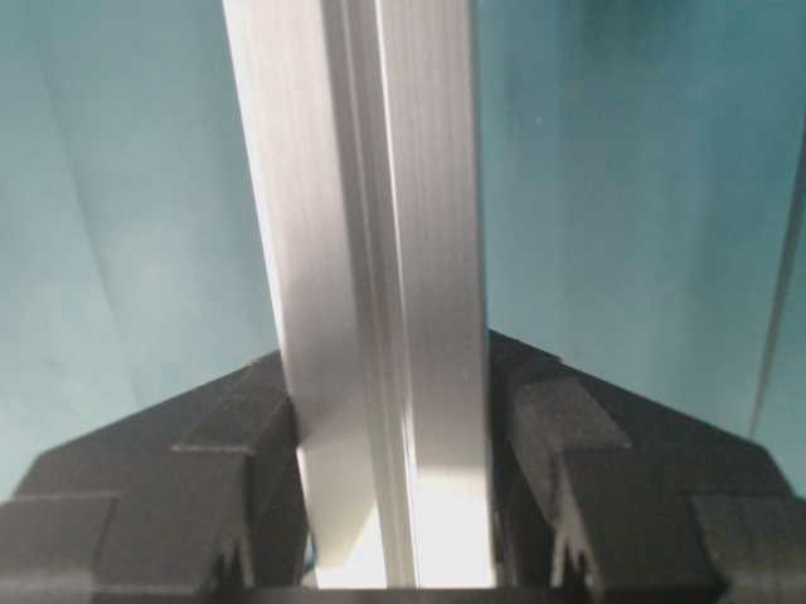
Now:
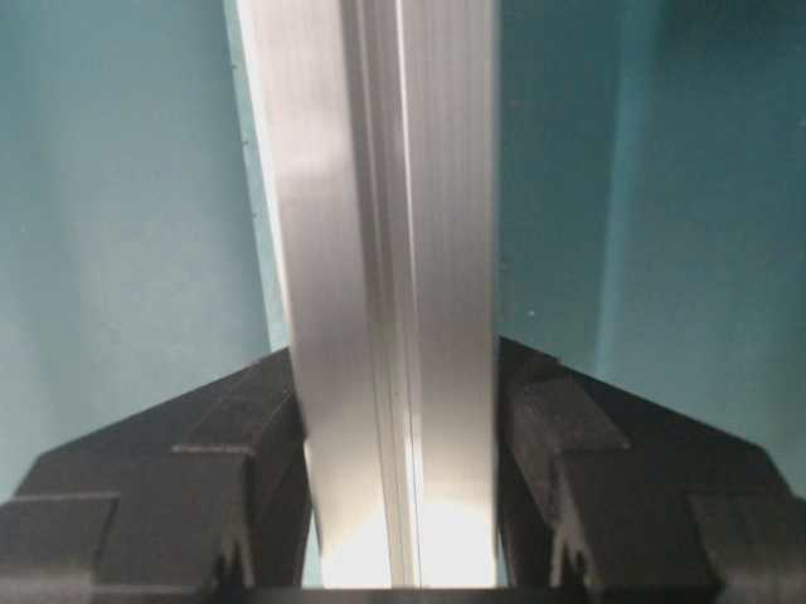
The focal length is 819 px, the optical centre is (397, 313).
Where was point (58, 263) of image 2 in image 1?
[230, 79]
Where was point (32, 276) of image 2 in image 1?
[213, 88]
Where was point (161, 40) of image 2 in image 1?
out of view
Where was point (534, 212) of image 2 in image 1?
[530, 34]
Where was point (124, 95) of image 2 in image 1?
out of view
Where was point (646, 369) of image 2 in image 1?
[608, 146]
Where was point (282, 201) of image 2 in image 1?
moved
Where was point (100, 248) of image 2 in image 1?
hidden
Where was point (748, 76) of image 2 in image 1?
out of view
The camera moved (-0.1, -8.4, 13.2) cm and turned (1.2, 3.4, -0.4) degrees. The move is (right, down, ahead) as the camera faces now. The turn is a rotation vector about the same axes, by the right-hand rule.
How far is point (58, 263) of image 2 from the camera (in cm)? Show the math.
Match in image 1: (230, 79)
Lens distortion: small
Corrected for the turn = (230, 79) rotated by (-1.2, -3.4, 0.4) degrees = (181, 93)
Parallax in y = 93 − 263 = -170 px
Pixels from centre = 93 − 313 = -220 px
Depth = (focal length × move down − pixels from centre × move ahead) ÷ parallax = (819 × (-8.4) − (-220) × 13.2) ÷ (-170) = (-6879.6 − (-2904)) ÷ (-170) = -3975.6 ÷ (-170) = 23.4 cm
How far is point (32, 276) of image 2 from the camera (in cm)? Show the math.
Match in image 1: (213, 88)
Lens distortion: small
Corrected for the turn = (213, 88) rotated by (-1.2, -3.4, 0.4) degrees = (164, 102)
Parallax in y = 102 − 276 = -174 px
Pixels from centre = 102 − 313 = -211 px
Depth = (focal length × move down − pixels from centre × move ahead) ÷ parallax = (819 × (-8.4) − (-211) × 13.2) ÷ (-174) = (-6879.6 − (-2785.2)) ÷ (-174) = -4094.4 ÷ (-174) = 23.5 cm
